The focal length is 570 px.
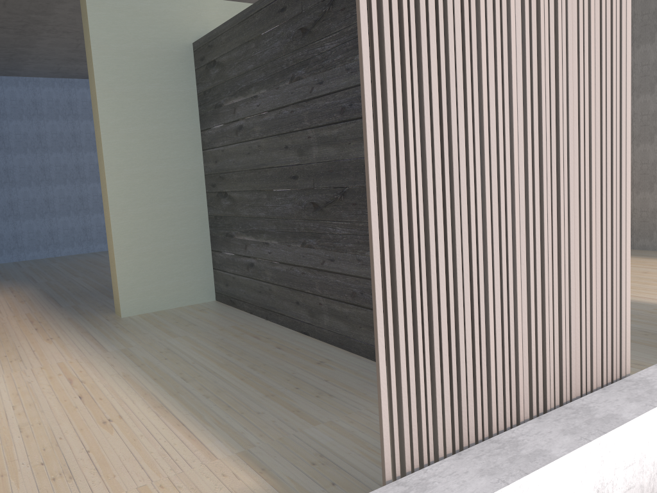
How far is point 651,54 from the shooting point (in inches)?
227

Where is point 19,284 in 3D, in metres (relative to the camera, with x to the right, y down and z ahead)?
(-3.51, 0.43, 6.46)

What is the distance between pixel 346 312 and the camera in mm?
3232

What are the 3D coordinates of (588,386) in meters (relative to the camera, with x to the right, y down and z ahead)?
(0.85, 0.46, 1.87)

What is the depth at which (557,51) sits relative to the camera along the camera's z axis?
5.46ft

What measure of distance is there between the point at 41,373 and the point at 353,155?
2.14m

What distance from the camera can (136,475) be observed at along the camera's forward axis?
6.62ft

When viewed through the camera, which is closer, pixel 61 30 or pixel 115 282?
pixel 115 282

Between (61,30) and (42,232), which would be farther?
(42,232)

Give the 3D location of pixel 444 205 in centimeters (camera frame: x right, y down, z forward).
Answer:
(30, -11, 147)

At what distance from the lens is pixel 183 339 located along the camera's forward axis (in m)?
3.75

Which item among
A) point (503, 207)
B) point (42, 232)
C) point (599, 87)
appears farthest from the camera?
point (42, 232)

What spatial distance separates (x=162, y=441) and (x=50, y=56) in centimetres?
678

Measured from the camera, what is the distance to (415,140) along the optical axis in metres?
1.39

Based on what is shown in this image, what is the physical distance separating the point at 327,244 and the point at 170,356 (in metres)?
1.15

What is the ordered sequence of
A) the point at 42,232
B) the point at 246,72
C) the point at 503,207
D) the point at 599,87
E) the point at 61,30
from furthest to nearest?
the point at 42,232
the point at 61,30
the point at 246,72
the point at 599,87
the point at 503,207

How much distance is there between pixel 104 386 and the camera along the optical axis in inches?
116

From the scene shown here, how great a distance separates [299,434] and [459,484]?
101cm

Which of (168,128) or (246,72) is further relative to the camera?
(168,128)

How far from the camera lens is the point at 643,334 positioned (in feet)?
10.6

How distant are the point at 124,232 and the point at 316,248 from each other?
6.05ft

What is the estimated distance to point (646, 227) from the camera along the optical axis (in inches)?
237

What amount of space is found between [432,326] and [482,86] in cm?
64
